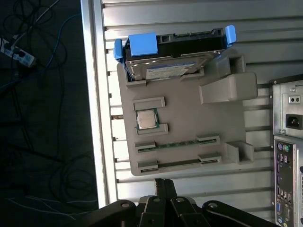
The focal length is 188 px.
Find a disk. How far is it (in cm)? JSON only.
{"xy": [170, 66], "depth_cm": 22.2}
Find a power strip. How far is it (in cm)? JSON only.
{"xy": [17, 53], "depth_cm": 106.4}
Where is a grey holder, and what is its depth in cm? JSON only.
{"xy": [190, 123], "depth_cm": 33.6}
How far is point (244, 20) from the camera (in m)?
0.335
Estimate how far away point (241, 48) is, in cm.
33.8
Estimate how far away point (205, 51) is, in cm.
18.3
